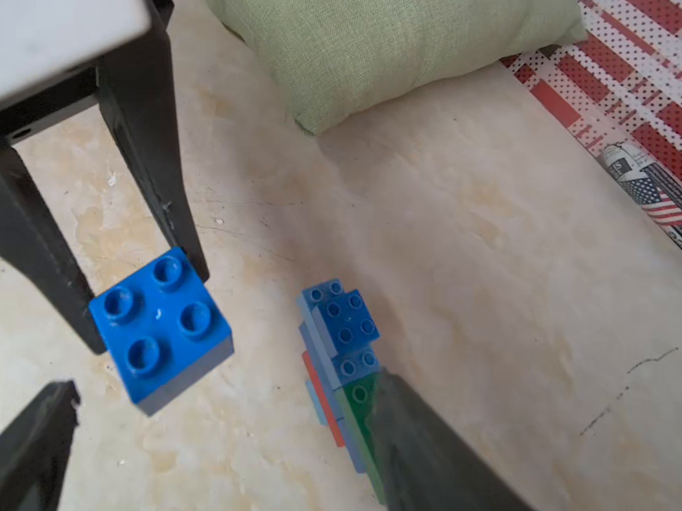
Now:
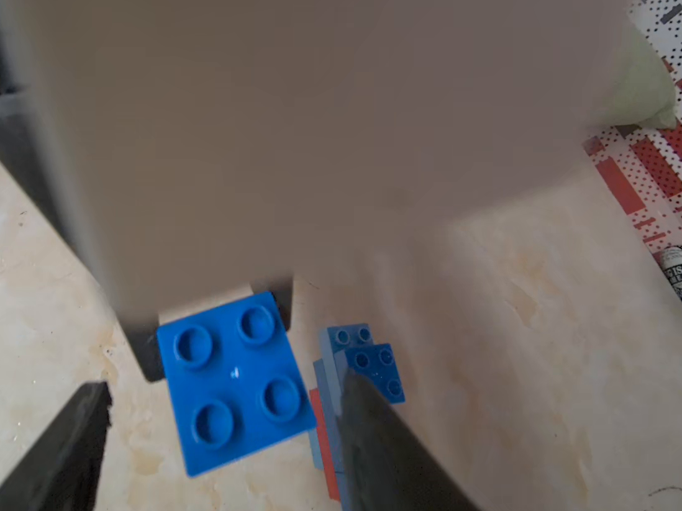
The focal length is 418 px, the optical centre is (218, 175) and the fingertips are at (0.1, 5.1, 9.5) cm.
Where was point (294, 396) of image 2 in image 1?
[205, 313]
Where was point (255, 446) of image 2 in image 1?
[183, 365]
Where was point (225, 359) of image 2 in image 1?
[148, 307]
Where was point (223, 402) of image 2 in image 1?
[150, 336]
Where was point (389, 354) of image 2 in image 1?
[358, 298]
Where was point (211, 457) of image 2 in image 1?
[147, 382]
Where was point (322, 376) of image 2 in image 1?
[308, 338]
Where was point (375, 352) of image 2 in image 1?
[345, 300]
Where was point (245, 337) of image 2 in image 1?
[160, 282]
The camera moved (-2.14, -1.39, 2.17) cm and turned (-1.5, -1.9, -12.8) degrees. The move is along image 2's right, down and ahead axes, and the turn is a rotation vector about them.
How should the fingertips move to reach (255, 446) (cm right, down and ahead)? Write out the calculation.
Same point in image 1: (183, 365)
Lens distortion: small
Corrected for the turn = (183, 365) rotated by (1.5, 1.9, 12.8) degrees = (158, 341)
Parallax in y = 341 − 446 = -105 px
Pixels from centre = 341 − 175 = 166 px
Depth = (focal length × move down − pixels from centre × move ahead) / parallax = (418 × (-1.39) − 166 × 2.17) / (-105) = (-581.02 − 360.22) / (-105) = -941.24 / (-105) = 9.0 cm
Right of the camera ≈ 0.8 cm
Down from the camera ≈ 5.4 cm
Offset = (right, down, depth) − fingertips = (0.8, 5.4, 9.0) − (0.1, 5.1, 9.5) = (0.7, 0.3, -0.5) cm
Between the fingers? yes
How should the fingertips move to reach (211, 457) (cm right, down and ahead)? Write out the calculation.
Same point in image 1: (147, 382)
Lens distortion: small
Corrected for the turn = (147, 382) rotated by (1.5, 1.9, 12.8) degrees = (120, 348)
Parallax in y = 348 − 457 = -109 px
Pixels from centre = 348 − 175 = 173 px
Depth = (focal length × move down − pixels from centre × move ahead) / parallax = (418 × (-1.39) − 173 × 2.17) / (-109) = (-581.02 − 375.41) / (-109) = -956.43 / (-109) = 8.8 cm
Right of the camera ≈ -0.2 cm
Down from the camera ≈ 5.5 cm
Offset = (right, down, depth) − fingertips = (-0.2, 5.5, 8.8) − (0.1, 5.1, 9.5) = (-0.3, 0.4, -0.7) cm
Between the fingers? yes
